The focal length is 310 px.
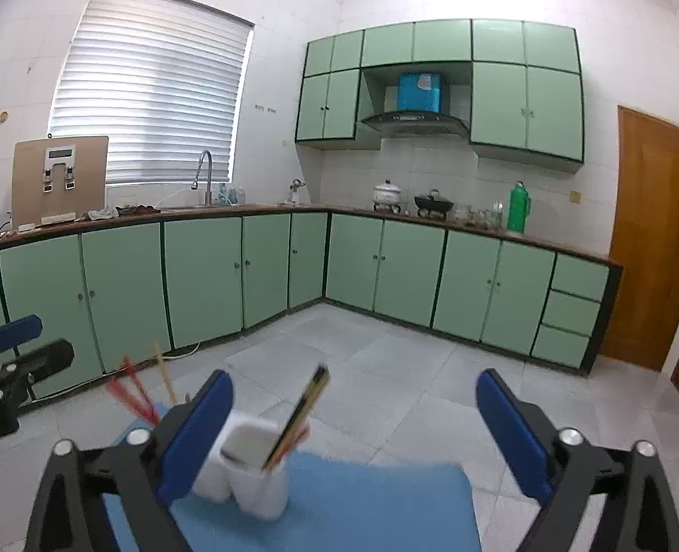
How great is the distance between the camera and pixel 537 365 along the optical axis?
1.67m

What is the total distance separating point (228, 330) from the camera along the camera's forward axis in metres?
1.77

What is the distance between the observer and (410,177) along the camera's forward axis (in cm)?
250.9

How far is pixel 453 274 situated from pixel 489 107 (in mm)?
1176

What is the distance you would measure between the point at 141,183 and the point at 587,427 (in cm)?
290.1

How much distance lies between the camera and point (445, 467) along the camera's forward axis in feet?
1.33

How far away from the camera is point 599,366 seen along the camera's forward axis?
1.59 metres

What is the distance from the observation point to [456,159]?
2.26 metres

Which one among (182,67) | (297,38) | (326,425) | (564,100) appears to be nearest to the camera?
(326,425)

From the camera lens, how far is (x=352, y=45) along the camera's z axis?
82.39 inches

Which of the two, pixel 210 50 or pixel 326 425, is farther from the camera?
pixel 210 50

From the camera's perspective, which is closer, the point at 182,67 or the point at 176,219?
the point at 176,219

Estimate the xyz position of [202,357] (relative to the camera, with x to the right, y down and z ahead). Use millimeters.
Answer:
(-768, 442, 1554)

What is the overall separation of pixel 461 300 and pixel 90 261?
2115 millimetres

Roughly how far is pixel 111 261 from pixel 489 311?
7.015ft

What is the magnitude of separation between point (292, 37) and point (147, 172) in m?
1.80

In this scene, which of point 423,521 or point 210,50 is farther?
point 210,50

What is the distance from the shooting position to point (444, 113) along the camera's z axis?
2120 millimetres

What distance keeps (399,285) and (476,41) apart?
1919 millimetres

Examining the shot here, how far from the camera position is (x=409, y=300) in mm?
2147

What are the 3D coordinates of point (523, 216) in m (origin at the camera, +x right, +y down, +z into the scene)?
(1.117, -0.378, 1.627)

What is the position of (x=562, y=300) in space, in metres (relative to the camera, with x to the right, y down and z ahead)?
(1.351, 0.135, 1.513)

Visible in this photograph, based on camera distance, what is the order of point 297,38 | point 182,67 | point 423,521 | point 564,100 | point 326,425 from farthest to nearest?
point 297,38, point 182,67, point 564,100, point 326,425, point 423,521
